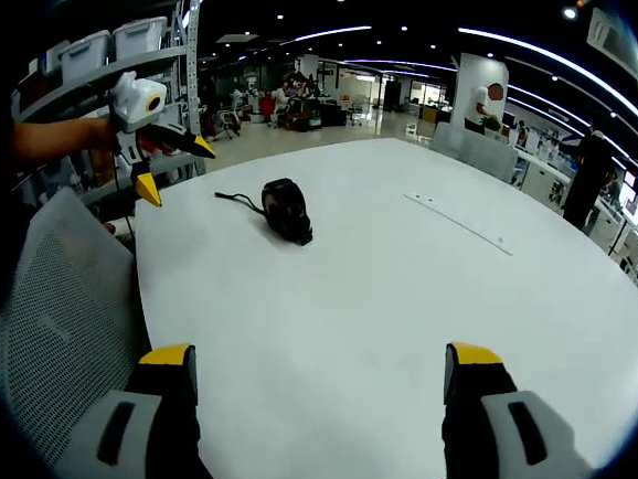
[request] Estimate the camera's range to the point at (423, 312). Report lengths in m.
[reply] 0.266
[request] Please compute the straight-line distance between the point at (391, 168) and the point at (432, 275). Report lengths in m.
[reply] 0.478
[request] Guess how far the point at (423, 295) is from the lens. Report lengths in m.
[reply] 0.289
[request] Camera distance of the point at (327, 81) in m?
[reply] 5.041
